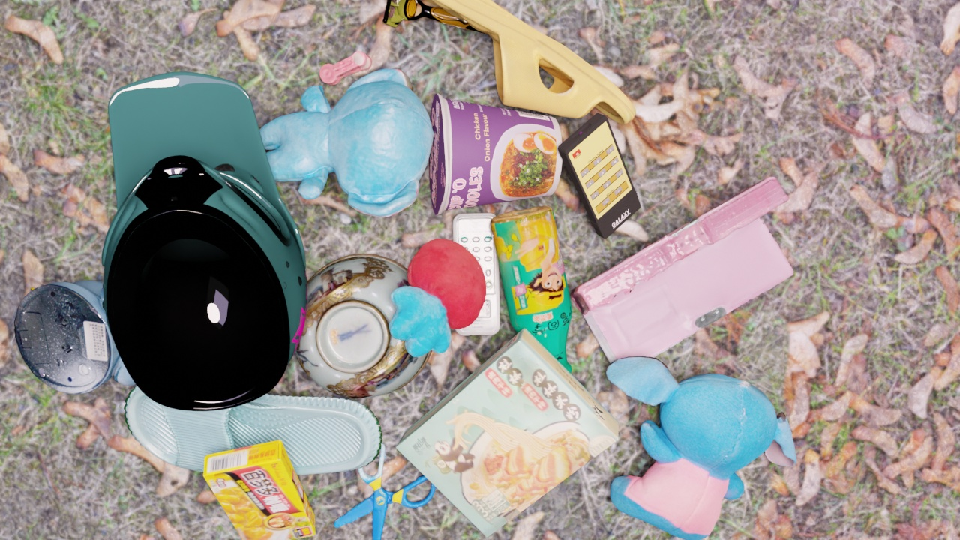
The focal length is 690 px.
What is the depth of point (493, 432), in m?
0.705
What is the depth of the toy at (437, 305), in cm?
69.6
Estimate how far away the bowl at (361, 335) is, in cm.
71.9
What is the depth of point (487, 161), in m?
0.642
